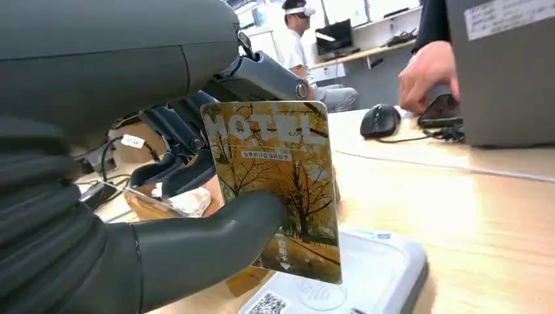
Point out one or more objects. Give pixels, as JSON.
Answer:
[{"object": "hotel card", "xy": [281, 177]}, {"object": "white sensor", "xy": [367, 281]}, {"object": "tabletop", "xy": [471, 215]}]

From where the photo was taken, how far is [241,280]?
233 millimetres

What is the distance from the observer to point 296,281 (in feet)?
0.626
